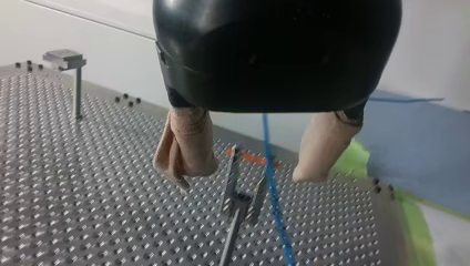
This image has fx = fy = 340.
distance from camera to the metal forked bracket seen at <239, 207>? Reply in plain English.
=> Maybe 264 mm.
